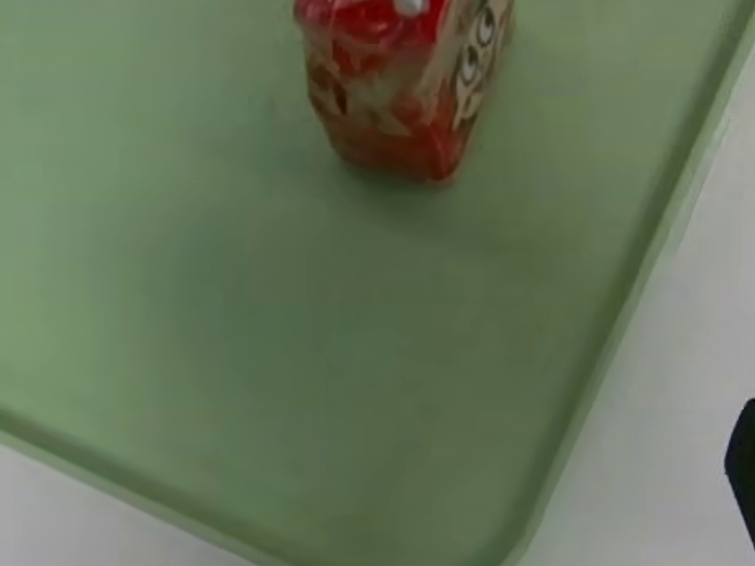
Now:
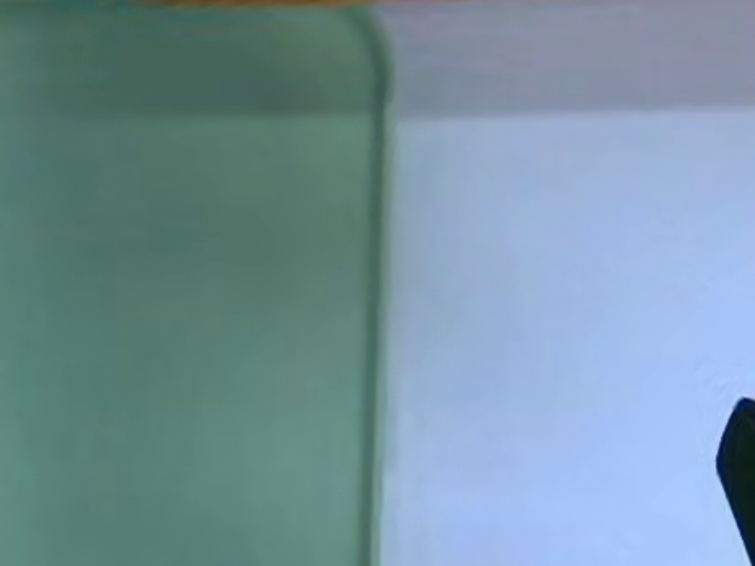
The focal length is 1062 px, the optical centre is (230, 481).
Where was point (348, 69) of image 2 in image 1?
out of view
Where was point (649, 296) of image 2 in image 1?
out of view
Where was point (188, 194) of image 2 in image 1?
out of view
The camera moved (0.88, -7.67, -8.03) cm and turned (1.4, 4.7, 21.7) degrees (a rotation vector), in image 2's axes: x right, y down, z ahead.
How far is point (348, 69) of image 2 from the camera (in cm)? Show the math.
In image 1: out of view, so can't triangulate
Depth ≈ 34.5 cm
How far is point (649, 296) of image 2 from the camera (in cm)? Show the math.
In image 1: out of view, so can't triangulate
Depth ≈ 33.2 cm
